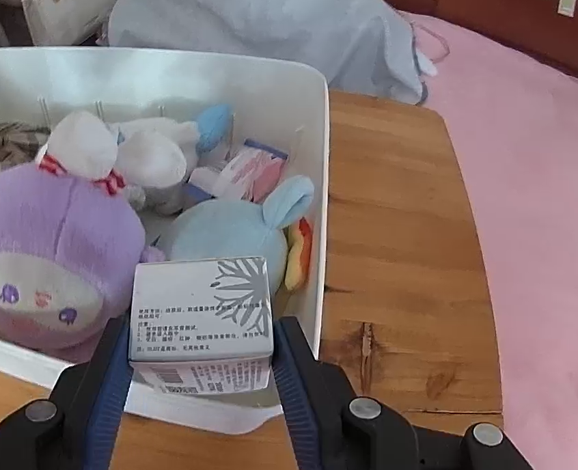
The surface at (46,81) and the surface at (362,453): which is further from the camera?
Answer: The surface at (46,81)
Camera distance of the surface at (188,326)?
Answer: Roughly 11.1 cm
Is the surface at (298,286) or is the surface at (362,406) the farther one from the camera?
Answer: The surface at (298,286)
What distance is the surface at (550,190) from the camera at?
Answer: Roughly 57.9 cm
